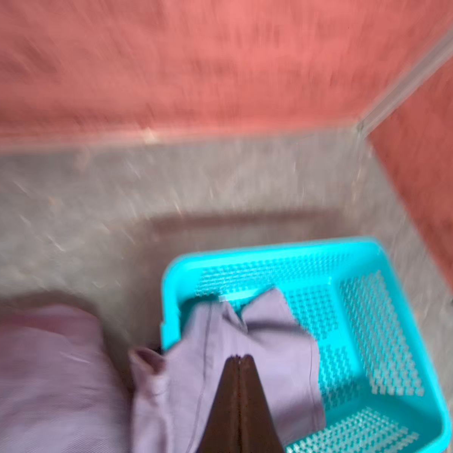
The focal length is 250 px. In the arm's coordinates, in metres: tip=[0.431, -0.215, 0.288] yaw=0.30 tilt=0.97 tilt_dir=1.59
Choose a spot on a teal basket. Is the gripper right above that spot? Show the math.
Teal basket: at (386, 412)
Going straight down, the gripper lands at: (172, 359)
Gap right in the picture: about 0.329 m
Gap up in the picture: about -0.071 m
Picture right, in the arm's axes = (cos(yaw), sin(yaw)) = (cos(0.30), sin(0.30)) = (0.955, 0.296)
Picture up, in the arm's axes = (-sin(yaw), cos(yaw)) = (-0.296, 0.955)
Move = gap right * picture right + gap up * picture up = 0.329 * (0.955, 0.296) + (-0.071) * (-0.296, 0.955) = (0.335, 0.030) m
New position = tip + move = (0.431, -0.215) + (0.335, 0.030) = (0.766, -0.185) m
Distance to move = sqrt(0.335^2 + 0.030^2) = 0.336 m
Lined up (within 0.02 m)? 0.336 >= 0.02, so no
